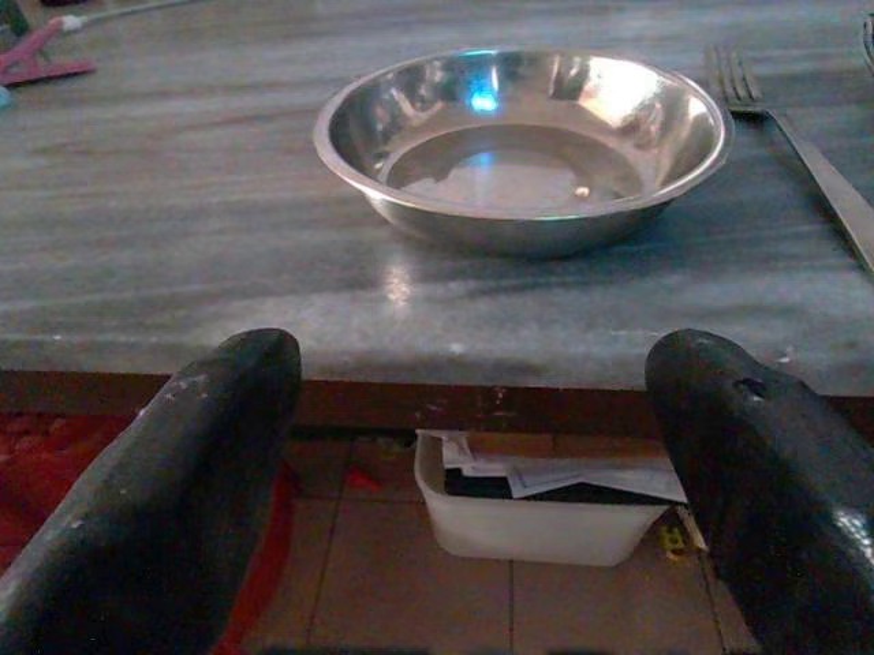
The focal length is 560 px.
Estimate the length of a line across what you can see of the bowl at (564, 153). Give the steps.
True span ≈ 13.3 cm
Endpoints: (318, 153), (727, 153)
Span in the image = 727 - 318 = 409 px
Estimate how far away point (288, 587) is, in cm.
81.4
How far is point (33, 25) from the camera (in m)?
0.412
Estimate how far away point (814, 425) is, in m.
0.066
